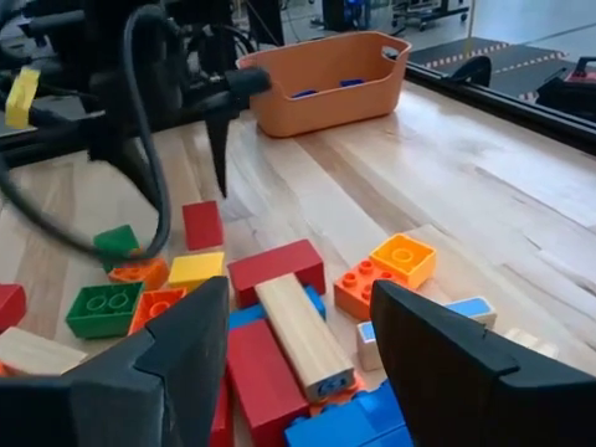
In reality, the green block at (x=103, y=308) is four centimetres wide.
